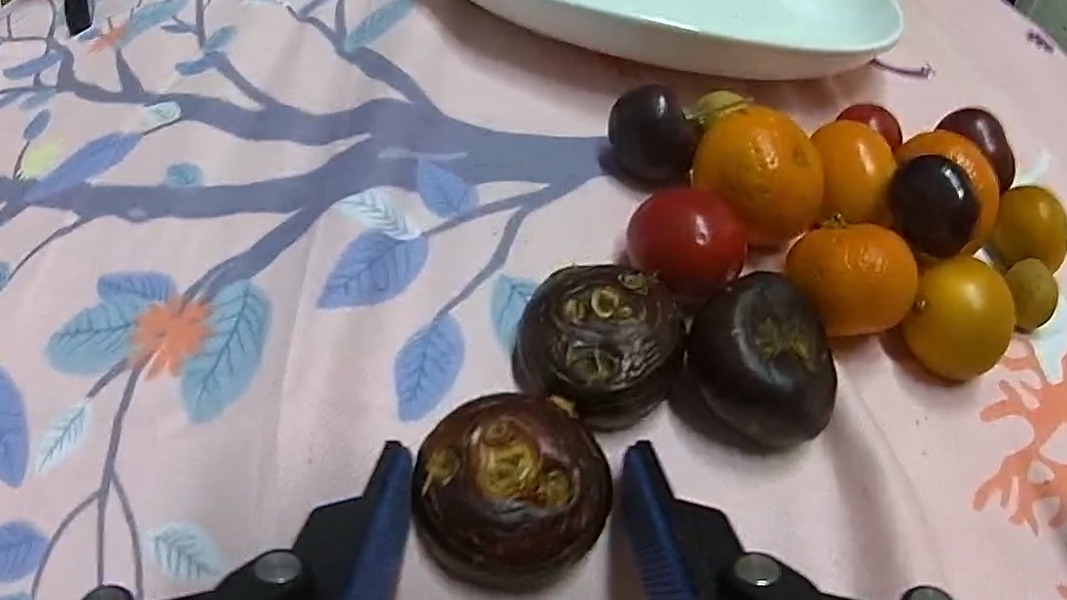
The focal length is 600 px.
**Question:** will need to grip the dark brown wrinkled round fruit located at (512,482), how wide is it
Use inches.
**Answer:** It's about 1.5 in across.

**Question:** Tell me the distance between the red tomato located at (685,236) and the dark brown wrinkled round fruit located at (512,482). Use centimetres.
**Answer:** Straight line: 7.5 cm.

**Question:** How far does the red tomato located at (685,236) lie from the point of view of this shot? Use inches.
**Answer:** It's 5.7 in away.

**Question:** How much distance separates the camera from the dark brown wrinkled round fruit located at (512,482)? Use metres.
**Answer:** It's 0.108 m away.

